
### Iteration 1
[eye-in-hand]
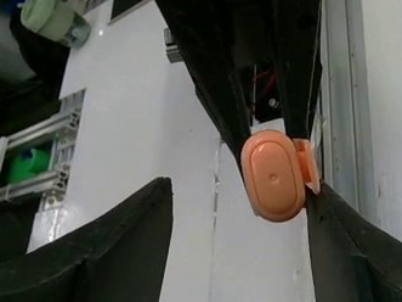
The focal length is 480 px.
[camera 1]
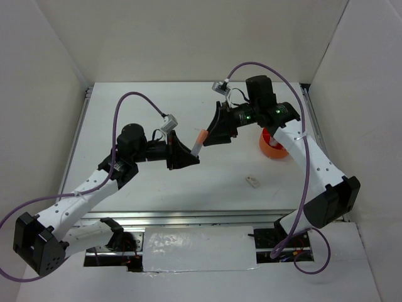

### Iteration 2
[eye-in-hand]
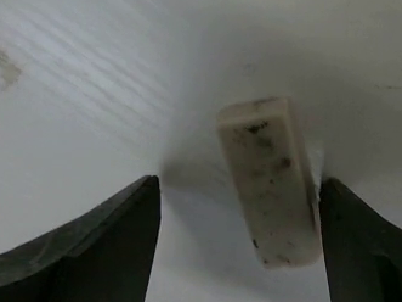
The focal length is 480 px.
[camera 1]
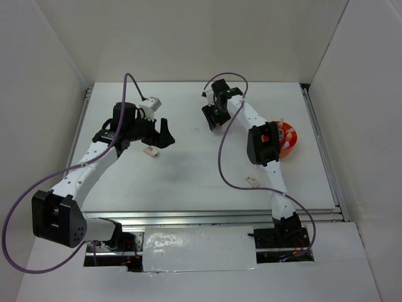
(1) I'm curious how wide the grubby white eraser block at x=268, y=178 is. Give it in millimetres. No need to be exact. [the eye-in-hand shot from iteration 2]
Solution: 24 mm.
